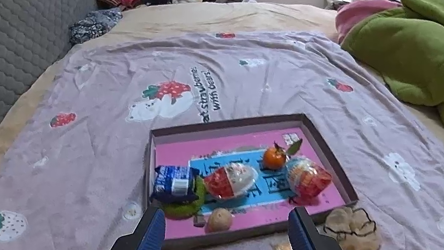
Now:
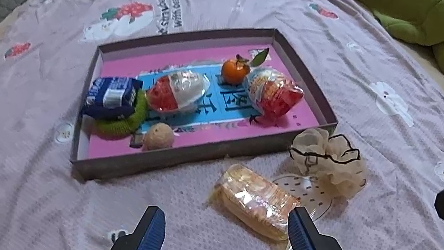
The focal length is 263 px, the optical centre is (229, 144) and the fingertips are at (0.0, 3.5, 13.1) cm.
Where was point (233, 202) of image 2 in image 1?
out of view
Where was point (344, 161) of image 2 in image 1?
[364, 233]
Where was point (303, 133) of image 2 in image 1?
[333, 213]
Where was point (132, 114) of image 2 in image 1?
[196, 200]
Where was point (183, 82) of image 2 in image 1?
[238, 175]
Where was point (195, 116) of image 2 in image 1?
[245, 199]
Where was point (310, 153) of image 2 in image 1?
[340, 232]
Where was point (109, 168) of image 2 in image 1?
[180, 245]
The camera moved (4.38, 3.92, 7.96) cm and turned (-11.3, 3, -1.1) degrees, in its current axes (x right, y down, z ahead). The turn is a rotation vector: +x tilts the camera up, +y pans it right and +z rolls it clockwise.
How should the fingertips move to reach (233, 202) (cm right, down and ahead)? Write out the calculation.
Same point in image 1: out of view, so can't triangulate
Depth by eye ≈ 22.5 cm
Right of the camera = (x − centre x) × depth / focal length = (233 − 229) × 22.5 / 263 = 0.3 cm
Down from the camera = (y − centre y) × depth / focal length = (202 − 144) × 22.5 / 263 = 5.0 cm
Offset = (right, down, depth) − fingertips = (0.3, 5.0, 22.5) − (0.0, 3.5, 13.1) = (0.3, 1.5, 9.4) cm
Between the fingers? no
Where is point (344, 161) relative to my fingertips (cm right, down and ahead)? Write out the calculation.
Same point in image 1: (364, 233)
Lens distortion: too large to triangulate
Depth by eye ≈ 23.7 cm
Right of the camera ≈ 11.1 cm
Down from the camera ≈ 1.7 cm
Offset = (right, down, depth) − fingertips = (11.1, 1.7, 23.7) − (0.0, 3.5, 13.1) = (11.1, -1.8, 10.6) cm
Between the fingers? no
